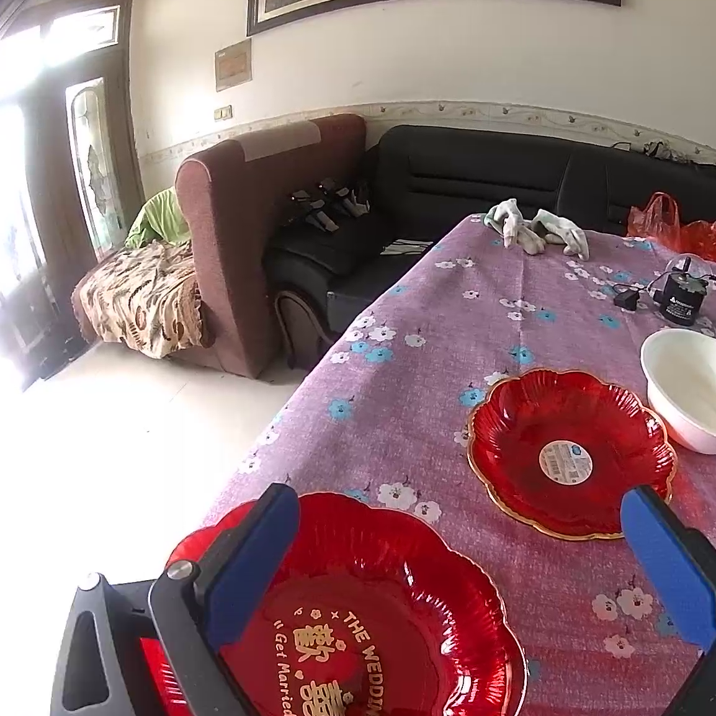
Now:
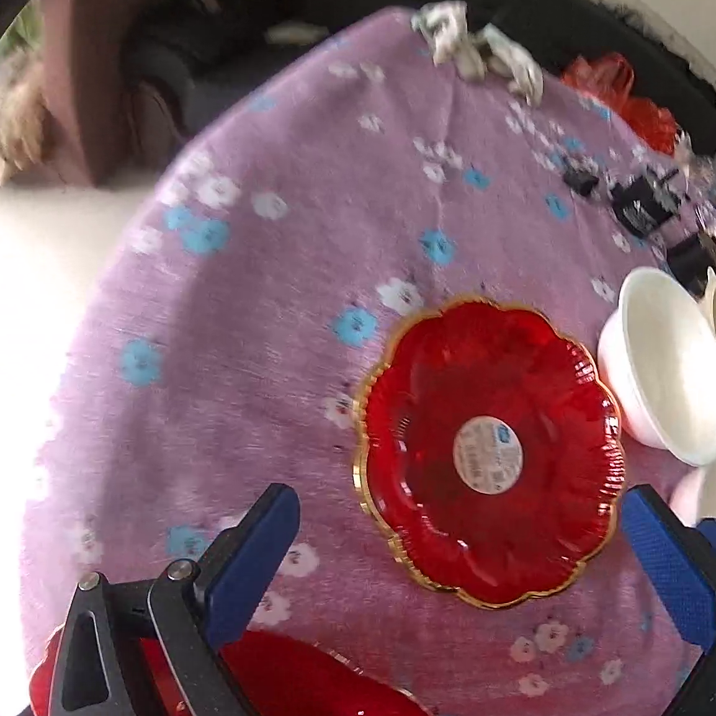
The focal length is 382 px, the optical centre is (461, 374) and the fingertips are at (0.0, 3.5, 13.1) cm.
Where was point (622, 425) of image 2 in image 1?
[670, 437]
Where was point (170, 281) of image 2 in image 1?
[358, 374]
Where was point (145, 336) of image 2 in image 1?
[343, 398]
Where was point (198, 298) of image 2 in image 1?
[376, 382]
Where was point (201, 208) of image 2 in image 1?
[373, 342]
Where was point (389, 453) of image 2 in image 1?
[491, 452]
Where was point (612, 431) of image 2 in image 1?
[660, 441]
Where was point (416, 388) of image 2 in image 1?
[506, 420]
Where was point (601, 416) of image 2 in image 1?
[649, 433]
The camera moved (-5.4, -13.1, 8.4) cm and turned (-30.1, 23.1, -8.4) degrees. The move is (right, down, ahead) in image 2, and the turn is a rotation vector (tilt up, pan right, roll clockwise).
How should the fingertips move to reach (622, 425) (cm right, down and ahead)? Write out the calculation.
Match in image 1: (670, 437)
Lens distortion: too large to triangulate
Depth by eye ~ 25.2 cm
Right of the camera ~ 11.4 cm
Down from the camera ~ 3.6 cm
Offset = (right, down, depth) - fingertips = (11.4, 3.6, 25.2) - (0.0, 3.5, 13.1) = (11.4, 0.1, 12.1) cm
Between the fingers? no
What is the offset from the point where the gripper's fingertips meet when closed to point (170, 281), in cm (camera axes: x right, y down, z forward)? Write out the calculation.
Match in image 1: (358, 374)
Lens distortion: too large to triangulate
Depth by eye ~ 14.6 cm
Right of the camera ~ -14.6 cm
Down from the camera ~ -4.6 cm
Offset = (right, down, depth) - fingertips = (-14.6, -4.6, 14.6) - (0.0, 3.5, 13.1) = (-14.6, -8.1, 1.5) cm
Between the fingers? no
